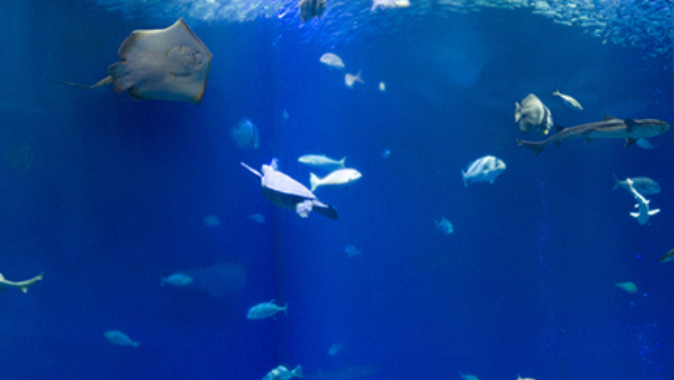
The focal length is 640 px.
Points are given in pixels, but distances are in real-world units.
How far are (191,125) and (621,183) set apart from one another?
22.0 feet

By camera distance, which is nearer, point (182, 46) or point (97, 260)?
point (182, 46)

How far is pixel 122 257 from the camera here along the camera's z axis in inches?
420

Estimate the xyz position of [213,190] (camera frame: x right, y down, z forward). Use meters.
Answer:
(-1.80, 0.01, 10.62)

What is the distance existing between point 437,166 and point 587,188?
268 cm

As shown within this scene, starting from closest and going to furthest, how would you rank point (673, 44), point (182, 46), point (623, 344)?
point (182, 46), point (673, 44), point (623, 344)

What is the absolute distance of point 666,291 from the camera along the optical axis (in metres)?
10.2

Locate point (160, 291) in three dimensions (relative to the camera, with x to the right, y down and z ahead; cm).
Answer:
(-264, 161, 1093)

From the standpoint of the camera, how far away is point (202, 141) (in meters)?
10.6

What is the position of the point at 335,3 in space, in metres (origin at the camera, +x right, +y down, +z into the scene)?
(0.05, -2.74, 9.77)

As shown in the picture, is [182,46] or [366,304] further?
[366,304]

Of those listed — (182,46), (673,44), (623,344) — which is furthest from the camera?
(623,344)

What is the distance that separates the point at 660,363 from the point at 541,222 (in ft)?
10.8

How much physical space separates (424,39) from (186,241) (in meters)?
4.90

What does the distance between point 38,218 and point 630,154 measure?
29.2 ft

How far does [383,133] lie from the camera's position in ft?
37.6

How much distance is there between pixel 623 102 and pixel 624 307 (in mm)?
3660

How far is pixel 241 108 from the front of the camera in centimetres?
1056

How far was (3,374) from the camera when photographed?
10.1m

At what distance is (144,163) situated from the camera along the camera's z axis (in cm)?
1043

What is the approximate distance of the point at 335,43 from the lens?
1090cm

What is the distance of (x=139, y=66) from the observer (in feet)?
14.5

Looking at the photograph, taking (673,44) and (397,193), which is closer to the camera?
(673,44)
